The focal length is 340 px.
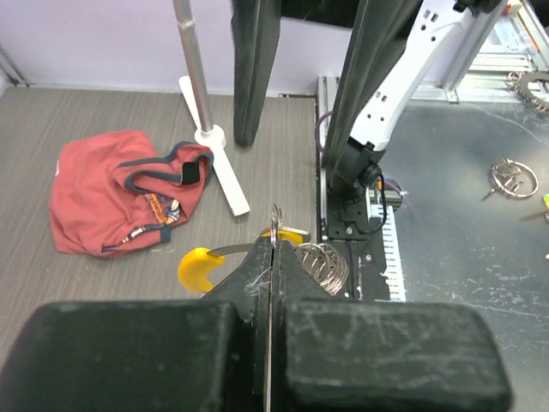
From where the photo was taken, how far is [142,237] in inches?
21.22

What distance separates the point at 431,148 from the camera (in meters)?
0.67

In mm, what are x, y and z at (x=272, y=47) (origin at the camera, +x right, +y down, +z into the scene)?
(-1, -60, 126)

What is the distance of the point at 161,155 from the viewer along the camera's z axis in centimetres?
65.3

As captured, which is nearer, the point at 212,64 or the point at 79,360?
the point at 79,360

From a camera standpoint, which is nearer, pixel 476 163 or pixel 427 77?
pixel 476 163

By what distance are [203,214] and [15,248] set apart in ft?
1.04

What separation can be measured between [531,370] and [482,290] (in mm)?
117

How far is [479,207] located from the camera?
59.8cm

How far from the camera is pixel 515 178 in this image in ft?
2.05

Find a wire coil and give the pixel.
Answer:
(327, 262)

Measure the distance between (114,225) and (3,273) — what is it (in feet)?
0.64

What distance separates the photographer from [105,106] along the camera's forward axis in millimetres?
722

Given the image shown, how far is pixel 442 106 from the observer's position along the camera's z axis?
28.66 inches

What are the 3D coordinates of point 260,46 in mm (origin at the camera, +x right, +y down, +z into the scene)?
(-5, -54, 112)

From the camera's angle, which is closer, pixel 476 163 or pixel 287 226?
pixel 287 226

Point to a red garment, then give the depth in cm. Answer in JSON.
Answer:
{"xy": [121, 202], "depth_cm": 56.1}

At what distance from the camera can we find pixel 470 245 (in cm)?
56.0

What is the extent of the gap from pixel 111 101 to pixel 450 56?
2.409ft
